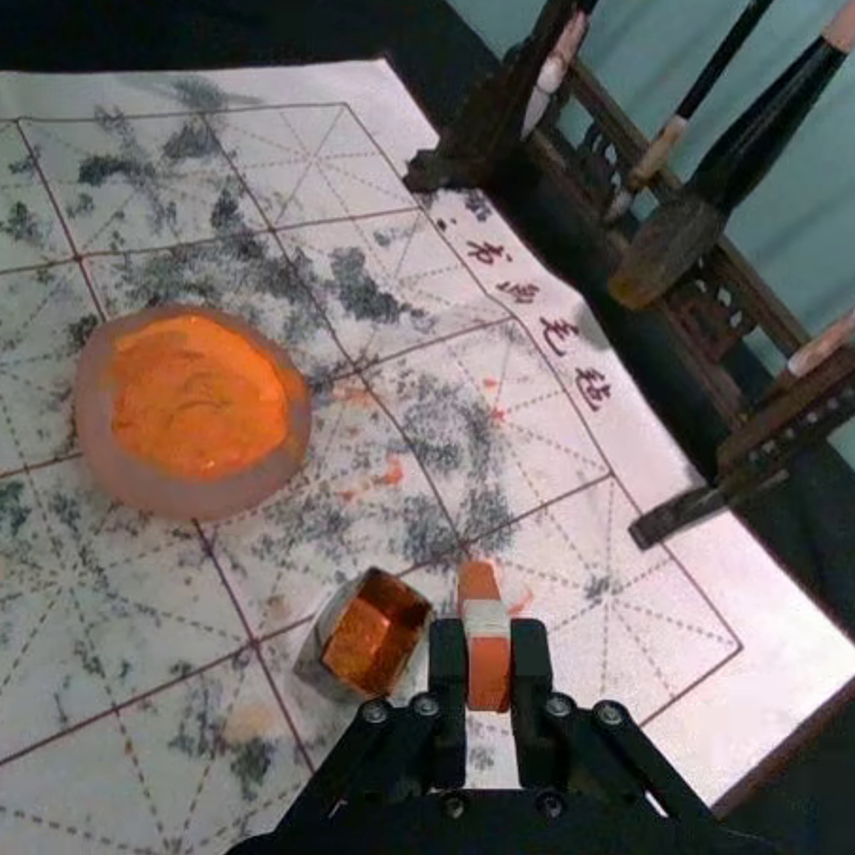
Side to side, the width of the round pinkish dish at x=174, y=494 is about 9 centimeters.
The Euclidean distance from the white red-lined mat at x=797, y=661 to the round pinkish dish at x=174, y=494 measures 29 centimeters.
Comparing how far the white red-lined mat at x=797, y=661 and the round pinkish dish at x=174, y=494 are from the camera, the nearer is the round pinkish dish.
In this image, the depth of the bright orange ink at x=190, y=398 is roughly 31 centimeters.
